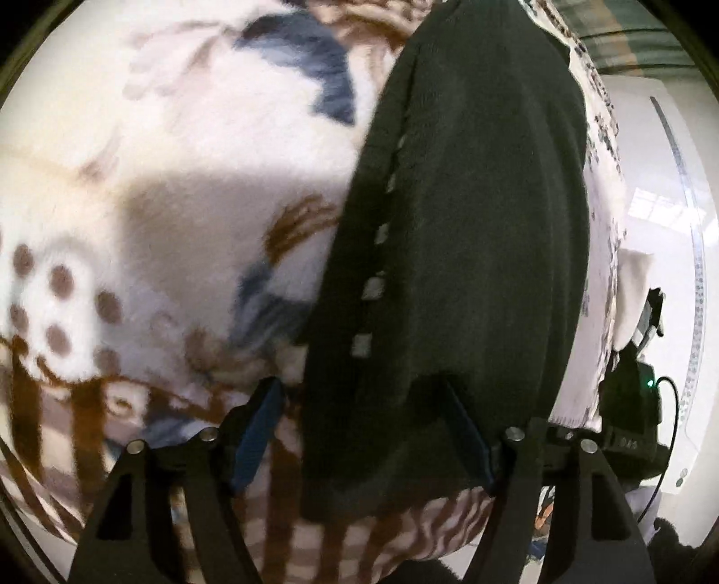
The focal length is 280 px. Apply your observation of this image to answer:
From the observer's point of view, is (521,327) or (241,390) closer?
(241,390)

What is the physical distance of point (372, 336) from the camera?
0.362 feet

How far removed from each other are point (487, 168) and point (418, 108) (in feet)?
0.16

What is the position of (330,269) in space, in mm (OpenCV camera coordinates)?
(-13, -13, 108)

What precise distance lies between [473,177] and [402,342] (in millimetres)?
91

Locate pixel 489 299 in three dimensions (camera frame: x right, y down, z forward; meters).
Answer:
(0.063, -0.002, 0.128)

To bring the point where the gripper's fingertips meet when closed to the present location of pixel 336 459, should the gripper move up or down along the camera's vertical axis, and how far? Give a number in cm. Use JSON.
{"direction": "down", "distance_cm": 3.4}

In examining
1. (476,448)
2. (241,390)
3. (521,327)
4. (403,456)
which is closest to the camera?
(476,448)

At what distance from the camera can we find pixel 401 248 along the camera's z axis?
0.359ft

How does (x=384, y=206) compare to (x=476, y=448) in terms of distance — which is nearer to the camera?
(x=476, y=448)

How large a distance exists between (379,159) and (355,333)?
78 mm

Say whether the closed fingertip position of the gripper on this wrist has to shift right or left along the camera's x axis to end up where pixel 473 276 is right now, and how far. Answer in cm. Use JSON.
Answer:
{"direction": "right", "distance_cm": 5.3}

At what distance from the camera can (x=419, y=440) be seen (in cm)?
11.6

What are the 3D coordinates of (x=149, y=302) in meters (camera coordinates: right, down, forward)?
(-0.075, -0.001, 0.075)

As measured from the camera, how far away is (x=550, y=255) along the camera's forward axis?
0.491 feet

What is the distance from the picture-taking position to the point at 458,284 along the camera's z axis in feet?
0.39

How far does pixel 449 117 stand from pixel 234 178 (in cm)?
11.1

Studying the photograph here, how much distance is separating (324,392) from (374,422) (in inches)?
0.97

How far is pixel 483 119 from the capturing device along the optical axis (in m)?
0.13

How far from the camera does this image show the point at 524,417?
0.15m

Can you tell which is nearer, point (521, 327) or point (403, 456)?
point (403, 456)

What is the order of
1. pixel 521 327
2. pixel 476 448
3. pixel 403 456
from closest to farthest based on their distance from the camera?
pixel 476 448 → pixel 403 456 → pixel 521 327

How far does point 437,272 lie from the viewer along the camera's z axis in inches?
4.50

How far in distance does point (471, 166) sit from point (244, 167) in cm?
10.9

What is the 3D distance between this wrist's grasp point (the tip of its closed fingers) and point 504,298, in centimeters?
8.4

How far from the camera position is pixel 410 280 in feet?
0.36

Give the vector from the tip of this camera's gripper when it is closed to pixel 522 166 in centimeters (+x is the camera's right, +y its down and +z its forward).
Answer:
(10.3, -12.3, 0.8)
